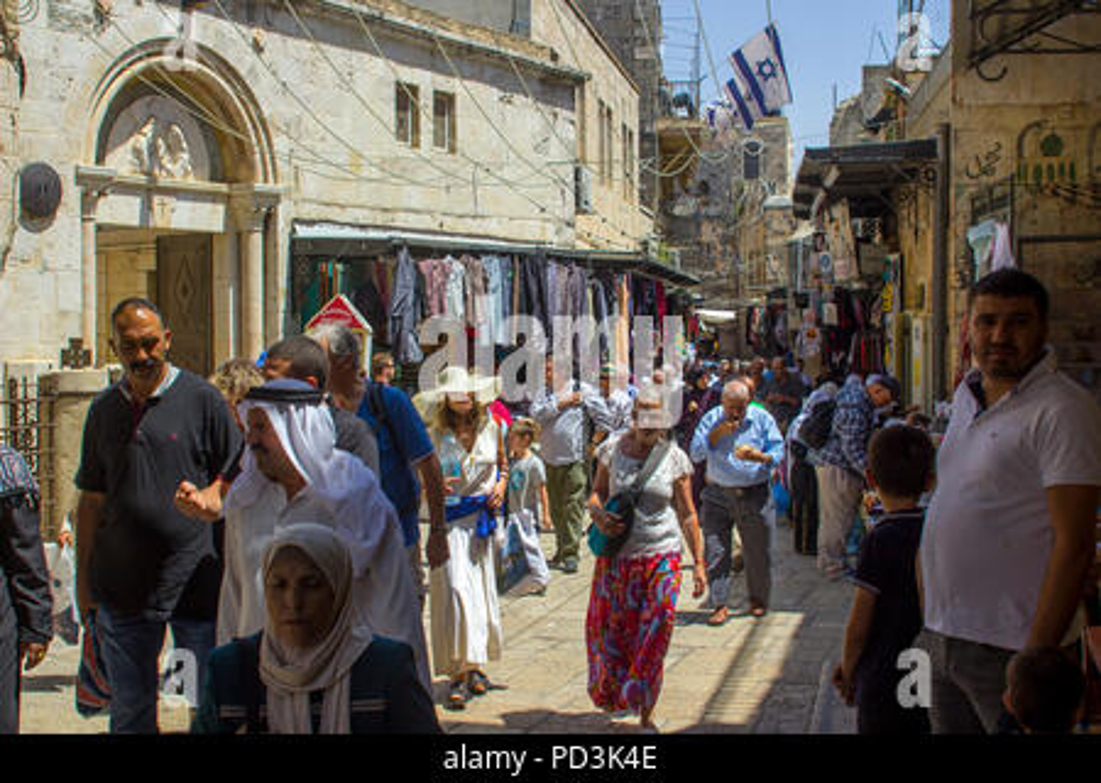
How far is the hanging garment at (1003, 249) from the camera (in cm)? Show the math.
Edge pixels: (998, 222), (1005, 268)
Actual span ≈ 27.8 cm
Span in pixels = √((1005 − 998)² + (268 − 222)²) = 47 px
Focal length ≈ 1170 px
Distance = focal length × actual span ÷ span in pixels = 1170 × 27.8 ÷ 47 = 692.0 cm
